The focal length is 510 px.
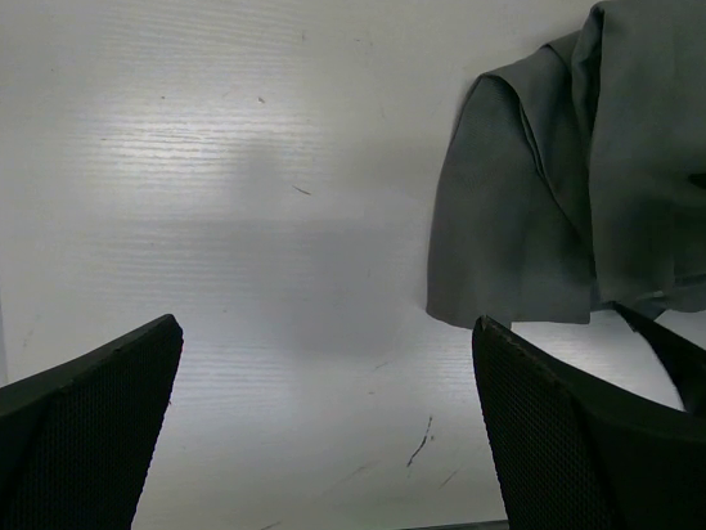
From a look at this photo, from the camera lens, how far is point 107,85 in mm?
275

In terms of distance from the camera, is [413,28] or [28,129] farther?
[413,28]

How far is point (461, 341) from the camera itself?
34.8cm

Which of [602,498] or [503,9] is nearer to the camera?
[602,498]

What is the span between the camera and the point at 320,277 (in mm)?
320

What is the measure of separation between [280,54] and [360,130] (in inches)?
2.49

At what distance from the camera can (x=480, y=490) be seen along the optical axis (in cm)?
37.5

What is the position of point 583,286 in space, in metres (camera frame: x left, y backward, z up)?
(-0.154, -0.340, -0.014)

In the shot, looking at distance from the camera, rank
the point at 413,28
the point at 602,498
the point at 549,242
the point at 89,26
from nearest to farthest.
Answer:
1. the point at 602,498
2. the point at 89,26
3. the point at 413,28
4. the point at 549,242

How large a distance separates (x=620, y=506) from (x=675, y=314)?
0.370m

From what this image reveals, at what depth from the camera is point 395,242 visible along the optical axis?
32.5 centimetres

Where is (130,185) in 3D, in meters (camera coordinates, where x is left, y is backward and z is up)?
(0.128, -0.287, 0.045)

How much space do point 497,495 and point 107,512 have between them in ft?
1.122

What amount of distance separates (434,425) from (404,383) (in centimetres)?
4.0

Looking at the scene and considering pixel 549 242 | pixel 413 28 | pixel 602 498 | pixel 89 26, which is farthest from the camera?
pixel 549 242

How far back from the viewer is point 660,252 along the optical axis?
29.6cm

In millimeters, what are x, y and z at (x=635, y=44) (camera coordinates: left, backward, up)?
(-148, -265, 116)

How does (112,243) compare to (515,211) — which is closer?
(112,243)

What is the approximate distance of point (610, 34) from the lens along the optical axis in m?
0.265

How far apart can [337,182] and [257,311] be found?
0.095 m

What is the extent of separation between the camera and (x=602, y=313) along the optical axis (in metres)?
0.365

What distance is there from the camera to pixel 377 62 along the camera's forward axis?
30.1 centimetres

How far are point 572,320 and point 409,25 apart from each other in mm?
219
